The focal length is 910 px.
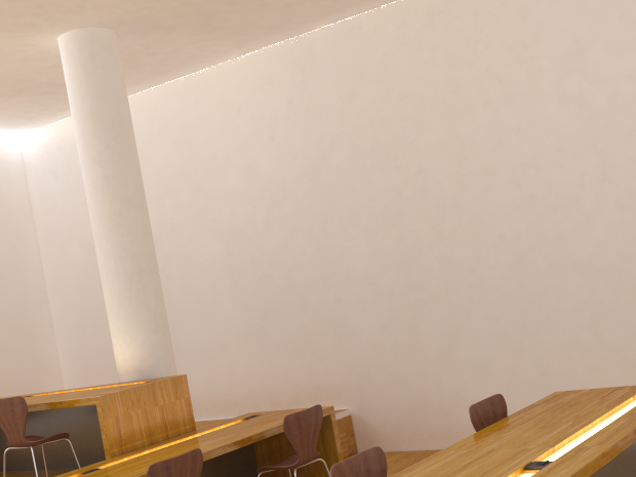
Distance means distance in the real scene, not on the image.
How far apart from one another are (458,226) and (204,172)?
8.47ft

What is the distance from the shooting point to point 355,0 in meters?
6.88

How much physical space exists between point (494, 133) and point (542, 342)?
1.53 m

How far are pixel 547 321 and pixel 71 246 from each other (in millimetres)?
5160

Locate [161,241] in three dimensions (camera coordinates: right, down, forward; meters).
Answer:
(-1.49, 0.03, 8.65)

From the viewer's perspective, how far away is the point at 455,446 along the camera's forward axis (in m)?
3.91

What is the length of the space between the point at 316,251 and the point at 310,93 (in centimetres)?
130

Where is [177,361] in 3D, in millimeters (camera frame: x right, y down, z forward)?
(-1339, 1178, 8623)

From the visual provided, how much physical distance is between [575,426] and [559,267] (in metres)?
2.61

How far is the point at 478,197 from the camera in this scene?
671cm

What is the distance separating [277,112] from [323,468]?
10.3 feet

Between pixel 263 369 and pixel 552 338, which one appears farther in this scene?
pixel 263 369

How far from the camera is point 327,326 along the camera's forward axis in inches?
298

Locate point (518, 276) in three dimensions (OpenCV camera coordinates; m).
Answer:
(1.44, 0.28, 6.56)

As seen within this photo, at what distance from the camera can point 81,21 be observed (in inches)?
255

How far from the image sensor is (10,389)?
913 cm

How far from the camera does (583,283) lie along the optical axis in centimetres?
629

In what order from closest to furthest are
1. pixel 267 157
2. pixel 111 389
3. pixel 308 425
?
pixel 308 425
pixel 111 389
pixel 267 157

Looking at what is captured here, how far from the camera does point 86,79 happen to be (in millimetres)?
6573

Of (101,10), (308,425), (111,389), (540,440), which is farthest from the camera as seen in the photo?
(101,10)

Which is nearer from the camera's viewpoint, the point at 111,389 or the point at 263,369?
the point at 111,389

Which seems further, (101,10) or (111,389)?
(101,10)

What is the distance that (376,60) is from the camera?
715cm
